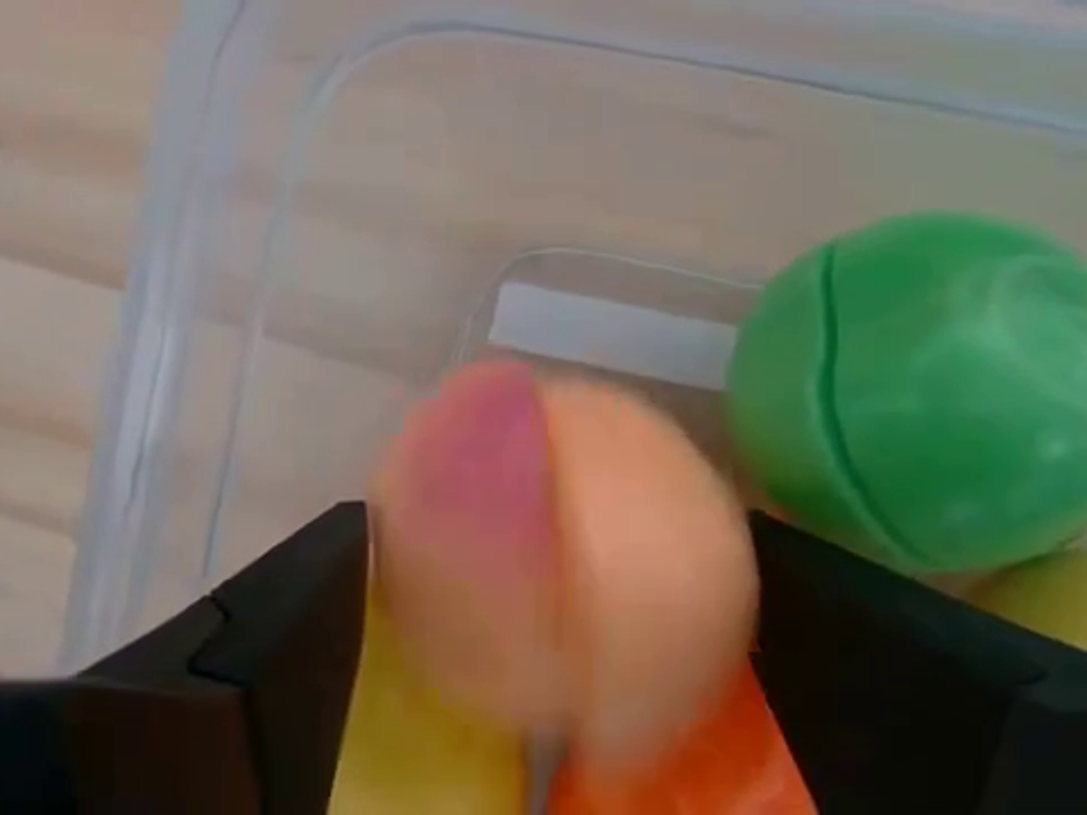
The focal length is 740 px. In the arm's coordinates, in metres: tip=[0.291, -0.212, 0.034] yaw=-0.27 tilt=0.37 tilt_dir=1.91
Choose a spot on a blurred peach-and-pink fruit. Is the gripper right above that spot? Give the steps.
Blurred peach-and-pink fruit: pixel (567, 569)
Spot straight below the gripper: (540, 537)
Offset right in the image ~ 0.005 m
Offset up in the image ~ 0.000 m
Image right, in the arm's axes = (cos(yaw), sin(yaw)) = (cos(-0.27), sin(-0.27)) = (0.964, -0.267)
Image up, in the arm's axes = (-sin(yaw), cos(yaw)) = (0.267, 0.964)
Move = offset right * image right + offset up * image up = 0.005 * (0.964, -0.267) + 0.000 * (0.267, 0.964) = (0.005, -0.001) m
Goal = tip + move = (0.291, -0.212) + (0.005, -0.001) = (0.296, -0.213) m
Distance to move = sqrt(0.005**2 + (-0.001)**2) = 0.005 m
Lined up (within 0.02 m)? 0.005 < 0.02, so yes
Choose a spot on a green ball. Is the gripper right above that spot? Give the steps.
Green ball: pixel (940, 385)
Spot straight below the gripper: (540, 537)
Offset right in the image ~ 0.052 m
Offset up in the image ~ 0.023 m
Image right, in the arm's axes = (cos(yaw), sin(yaw)) = (cos(-0.27), sin(-0.27)) = (0.964, -0.267)
Image up, in the arm's axes = (-sin(yaw), cos(yaw)) = (0.267, 0.964)
Move = offset right * image right + offset up * image up = 0.052 * (0.964, -0.267) + 0.023 * (0.267, 0.964) = (0.056, 0.008) m
Goal = tip + move = (0.291, -0.212) + (0.056, 0.008) = (0.347, -0.204) m
Distance to move = sqrt(0.056**2 + 0.008**2) = 0.057 m
Lined up (within 0.02 m)? 0.057 >= 0.02, so no
